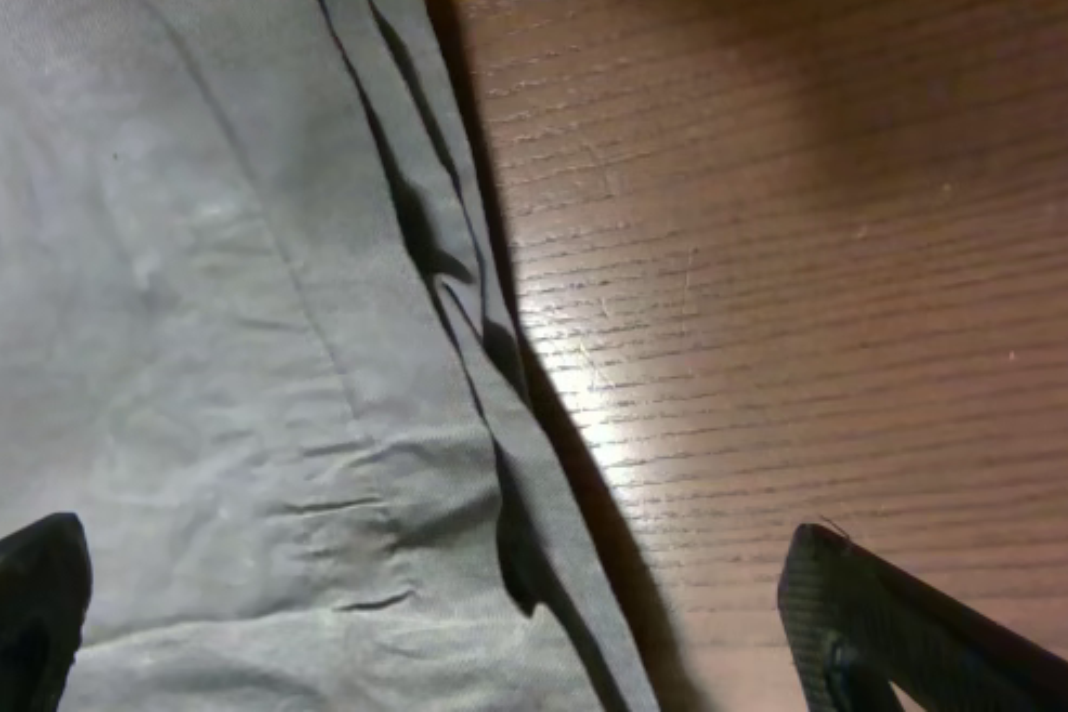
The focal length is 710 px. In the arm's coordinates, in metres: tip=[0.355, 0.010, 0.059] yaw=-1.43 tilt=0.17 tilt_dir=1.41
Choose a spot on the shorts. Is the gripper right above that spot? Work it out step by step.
Shorts: at (74, 258)
Going straight down, the gripper lands at: (488, 357)
Gap right in the image ≈ -0.104 m
Gap up in the image ≈ 0.017 m
Image right, in the arm's axes = (cos(yaw), sin(yaw)) = (cos(-1.43), sin(-1.43)) = (0.140, -0.990)
Image up, in the arm's axes = (-sin(yaw), cos(yaw)) = (0.990, 0.140)
Move = gap right × image right + gap up × image up = -0.104 × (0.140, -0.990) + 0.017 × (0.990, 0.140) = (0.002, 0.105) m
New position = tip + move = (0.355, 0.010) + (0.002, 0.105) = (0.357, 0.115) m
Length of the move = √(0.002² + 0.105²) = 0.105 m
Lined up (within 0.02 m)? 0.105 ≥ 0.02, so no
